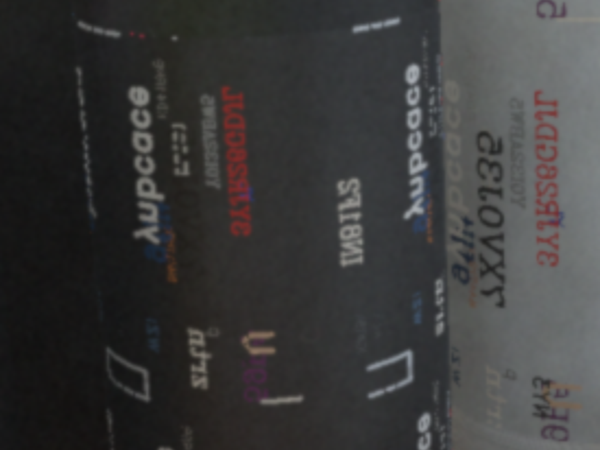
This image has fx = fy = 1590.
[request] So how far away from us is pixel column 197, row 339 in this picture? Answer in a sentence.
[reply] Relative to the camera, pixel column 197, row 339 sits at a depth of 31.8 centimeters.
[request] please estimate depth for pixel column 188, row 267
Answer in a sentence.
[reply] Pixel column 188, row 267 has a depth from the camera of 31.3 centimeters.
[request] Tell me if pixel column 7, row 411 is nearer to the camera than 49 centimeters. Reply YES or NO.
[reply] YES
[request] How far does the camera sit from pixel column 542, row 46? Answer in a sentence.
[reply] The range from the camera to pixel column 542, row 46 is 34.7 centimeters.
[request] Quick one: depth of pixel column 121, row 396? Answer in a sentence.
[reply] The camera is separated from pixel column 121, row 396 by 33.8 centimeters.
